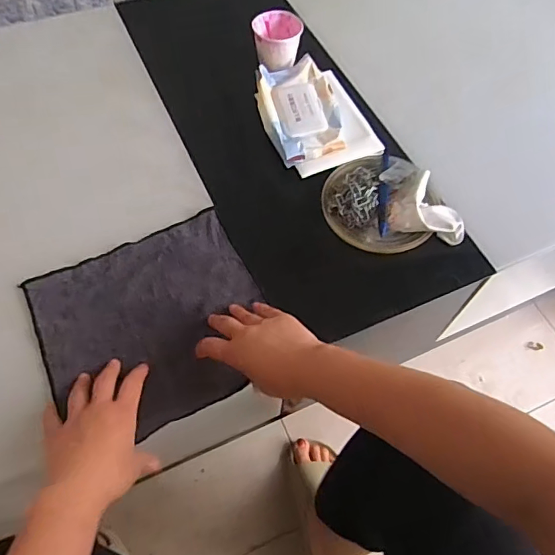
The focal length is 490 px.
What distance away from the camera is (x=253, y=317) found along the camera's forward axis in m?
0.494

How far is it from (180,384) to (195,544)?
1.503 ft

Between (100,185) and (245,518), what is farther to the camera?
(245,518)

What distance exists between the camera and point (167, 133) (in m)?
0.692

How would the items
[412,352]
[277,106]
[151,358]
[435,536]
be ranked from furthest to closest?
[412,352], [277,106], [151,358], [435,536]

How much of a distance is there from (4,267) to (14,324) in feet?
0.241

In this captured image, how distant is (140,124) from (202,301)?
290 millimetres

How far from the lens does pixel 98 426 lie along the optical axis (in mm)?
418

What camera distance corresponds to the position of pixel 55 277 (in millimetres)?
571

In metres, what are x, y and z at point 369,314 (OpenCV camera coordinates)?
(0.102, 0.042, 0.545)

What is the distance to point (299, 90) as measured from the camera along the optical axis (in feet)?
2.347

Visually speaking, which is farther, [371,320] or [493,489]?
[371,320]

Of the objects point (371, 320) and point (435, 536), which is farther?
point (371, 320)

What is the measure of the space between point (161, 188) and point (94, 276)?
0.141 m

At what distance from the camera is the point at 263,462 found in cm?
87.0

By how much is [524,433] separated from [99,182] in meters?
0.552

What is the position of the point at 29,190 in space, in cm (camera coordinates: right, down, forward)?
(-32.4, -11.3, 64.1)

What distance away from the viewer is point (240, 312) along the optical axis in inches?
20.67

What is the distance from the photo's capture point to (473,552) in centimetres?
43.7

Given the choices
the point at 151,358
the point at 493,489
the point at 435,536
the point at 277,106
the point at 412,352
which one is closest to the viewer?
the point at 493,489

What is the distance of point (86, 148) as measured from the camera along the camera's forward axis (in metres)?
0.654

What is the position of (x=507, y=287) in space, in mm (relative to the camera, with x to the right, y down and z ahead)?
(450, 21, 955)

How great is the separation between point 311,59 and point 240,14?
0.146 m
